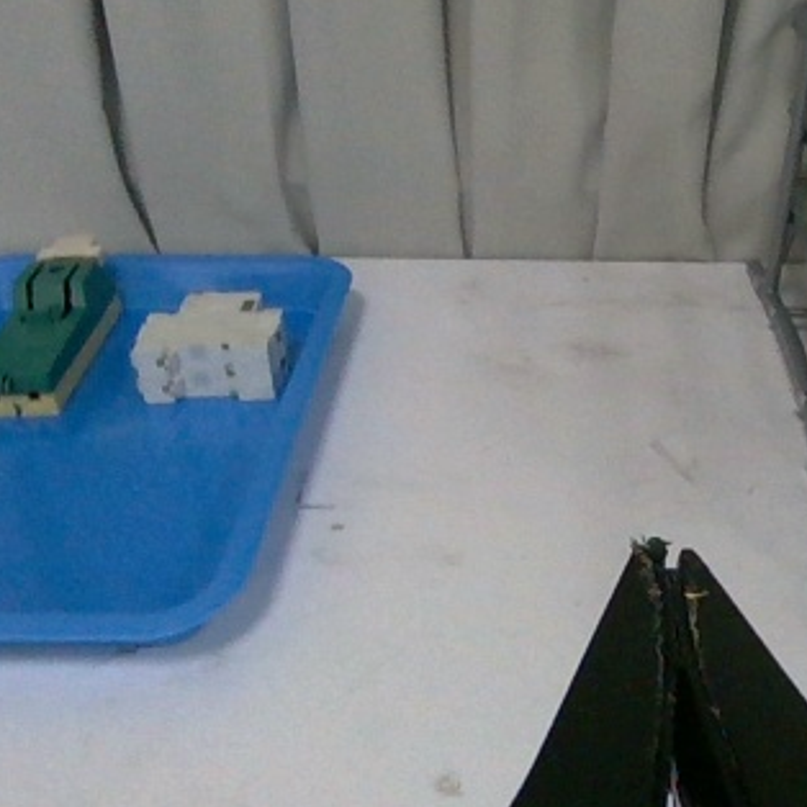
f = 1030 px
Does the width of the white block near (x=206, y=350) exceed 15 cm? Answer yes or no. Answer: No
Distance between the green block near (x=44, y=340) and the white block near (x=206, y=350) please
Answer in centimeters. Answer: 10.1 cm
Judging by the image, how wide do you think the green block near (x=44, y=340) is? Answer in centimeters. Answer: 5.3 cm
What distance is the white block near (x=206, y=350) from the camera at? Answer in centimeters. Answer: 55.7 cm
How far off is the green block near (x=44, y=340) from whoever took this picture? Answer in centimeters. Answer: 57.6 cm
